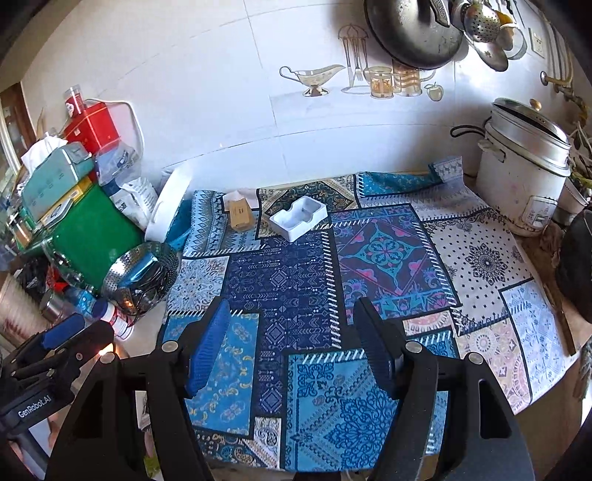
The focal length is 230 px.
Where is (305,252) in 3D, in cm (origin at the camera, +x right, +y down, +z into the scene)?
(2.9, 1.4, 43.0)

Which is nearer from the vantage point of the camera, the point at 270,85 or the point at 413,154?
the point at 270,85

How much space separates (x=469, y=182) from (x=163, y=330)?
800mm

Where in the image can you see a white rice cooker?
(525, 174)

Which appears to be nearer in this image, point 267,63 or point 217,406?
point 217,406

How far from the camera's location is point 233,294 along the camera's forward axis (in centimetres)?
39.1

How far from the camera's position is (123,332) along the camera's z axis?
34.0 centimetres

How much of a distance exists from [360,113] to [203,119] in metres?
0.341

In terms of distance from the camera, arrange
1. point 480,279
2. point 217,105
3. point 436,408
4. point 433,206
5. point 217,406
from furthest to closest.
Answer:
point 433,206 → point 217,105 → point 480,279 → point 217,406 → point 436,408

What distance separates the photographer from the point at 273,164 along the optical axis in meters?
0.503

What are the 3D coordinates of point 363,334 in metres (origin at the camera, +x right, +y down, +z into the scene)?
(0.035, 0.042, 0.096)

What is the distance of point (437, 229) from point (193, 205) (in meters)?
0.546

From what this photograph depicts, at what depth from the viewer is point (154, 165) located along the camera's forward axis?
1.608 ft

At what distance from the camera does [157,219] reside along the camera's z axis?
399 millimetres

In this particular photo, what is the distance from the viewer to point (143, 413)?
0.791ft

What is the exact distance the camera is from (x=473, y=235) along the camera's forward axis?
1.195 feet

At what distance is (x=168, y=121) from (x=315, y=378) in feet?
1.905

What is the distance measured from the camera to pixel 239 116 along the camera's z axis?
42.5 cm
